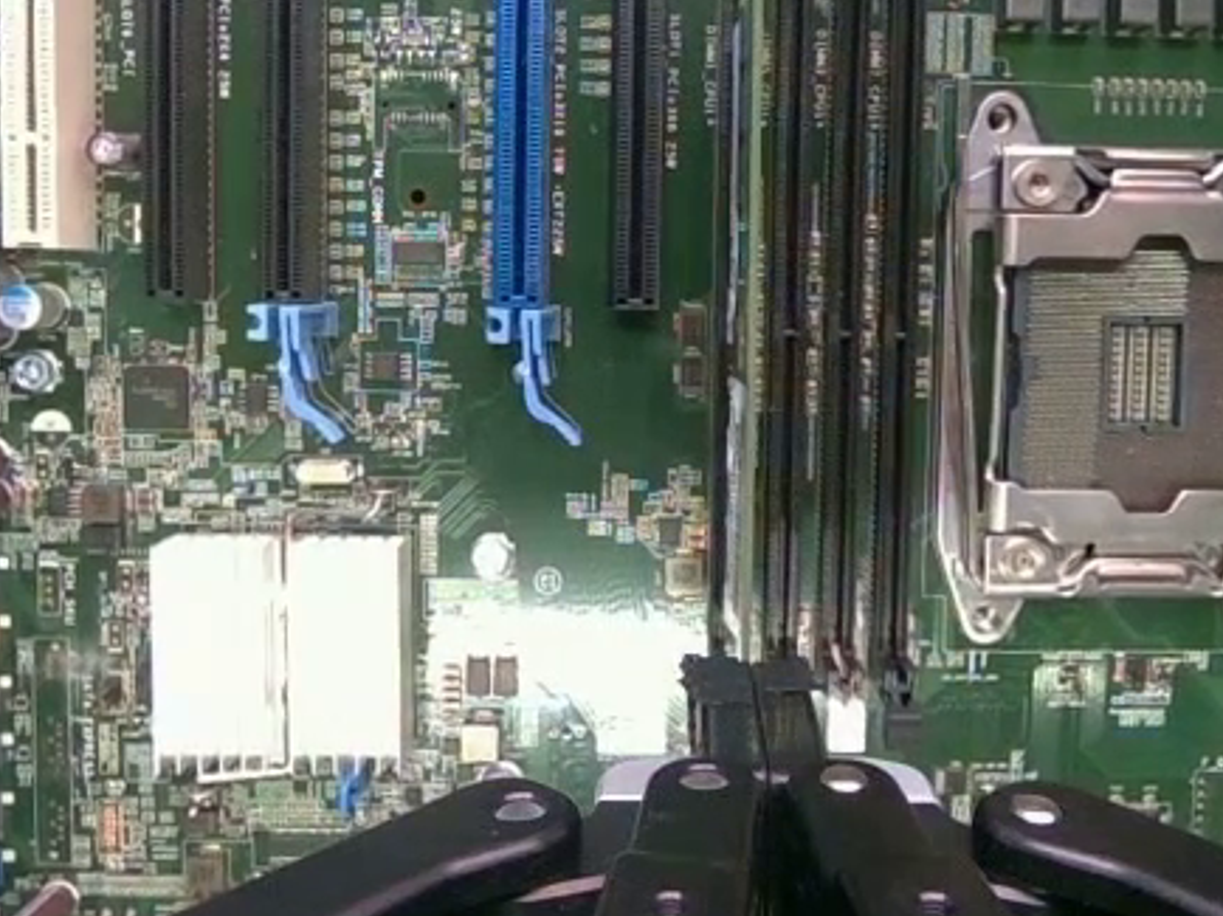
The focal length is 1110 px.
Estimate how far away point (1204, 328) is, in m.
0.208
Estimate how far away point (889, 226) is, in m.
0.206
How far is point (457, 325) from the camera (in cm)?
20.5
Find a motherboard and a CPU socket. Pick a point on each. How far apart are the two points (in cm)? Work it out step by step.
Motherboard: pixel (911, 176), depth ≈ 20.5 cm
CPU socket: pixel (1148, 432), depth ≈ 20.9 cm
Gap in the image plane ≈ 6.6 cm
Depth gap = 20.9 − 20.5 = 0.4 cm
Distance = √(gap in the image plane² + depth gap²) = √(6.6² + 0.4²) = 6.6 cm
